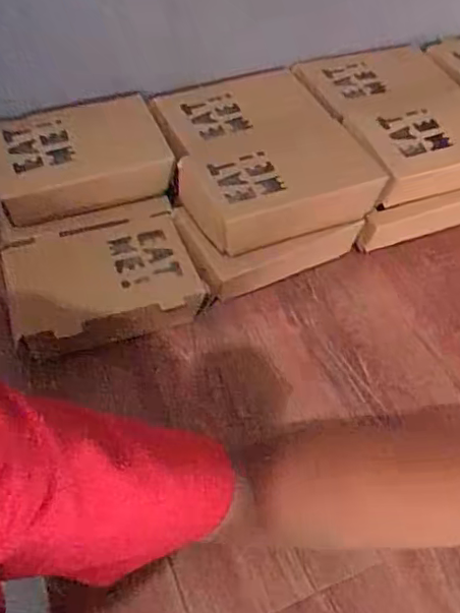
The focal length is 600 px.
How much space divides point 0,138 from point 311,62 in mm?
324

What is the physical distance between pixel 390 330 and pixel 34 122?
36.3cm

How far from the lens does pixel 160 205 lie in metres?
0.54

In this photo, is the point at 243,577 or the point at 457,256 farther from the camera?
the point at 457,256

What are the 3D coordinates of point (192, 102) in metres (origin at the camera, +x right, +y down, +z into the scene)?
(-0.035, -0.194, 0.559)

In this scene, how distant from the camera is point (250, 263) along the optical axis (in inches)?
19.31

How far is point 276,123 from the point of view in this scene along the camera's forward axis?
0.55 meters

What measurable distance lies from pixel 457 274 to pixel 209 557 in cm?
34.3

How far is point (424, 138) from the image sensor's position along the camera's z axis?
0.53 meters

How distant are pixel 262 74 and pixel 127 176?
0.608 feet

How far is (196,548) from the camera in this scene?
15.33 inches

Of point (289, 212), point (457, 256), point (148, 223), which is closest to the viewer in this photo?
point (289, 212)

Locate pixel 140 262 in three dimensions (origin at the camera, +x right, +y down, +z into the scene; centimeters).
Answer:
(-7.4, -3.6, 49.2)

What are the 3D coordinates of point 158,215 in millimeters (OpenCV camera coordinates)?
(-64, -82, 534)

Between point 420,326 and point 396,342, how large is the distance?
0.03 m

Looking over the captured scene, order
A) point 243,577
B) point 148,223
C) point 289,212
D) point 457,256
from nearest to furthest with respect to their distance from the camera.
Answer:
1. point 243,577
2. point 289,212
3. point 148,223
4. point 457,256

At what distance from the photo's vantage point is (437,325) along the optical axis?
522 millimetres

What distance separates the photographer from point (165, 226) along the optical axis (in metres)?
0.53

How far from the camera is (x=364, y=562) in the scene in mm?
392

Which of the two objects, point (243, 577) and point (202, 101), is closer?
point (243, 577)

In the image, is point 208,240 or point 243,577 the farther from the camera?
point 208,240

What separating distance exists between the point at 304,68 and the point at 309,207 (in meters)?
0.21

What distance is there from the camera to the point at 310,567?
0.39m
